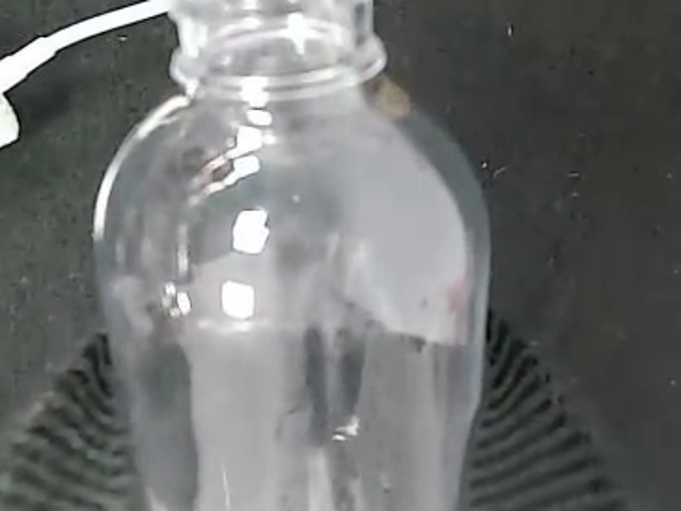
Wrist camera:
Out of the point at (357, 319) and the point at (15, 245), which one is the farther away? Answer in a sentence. My answer is the point at (15, 245).
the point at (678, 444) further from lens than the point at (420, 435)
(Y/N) Y
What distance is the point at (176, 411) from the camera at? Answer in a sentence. The point at (176, 411) sits about 10.0 centimeters away.
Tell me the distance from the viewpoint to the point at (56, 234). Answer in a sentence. That's 19.3 centimeters.
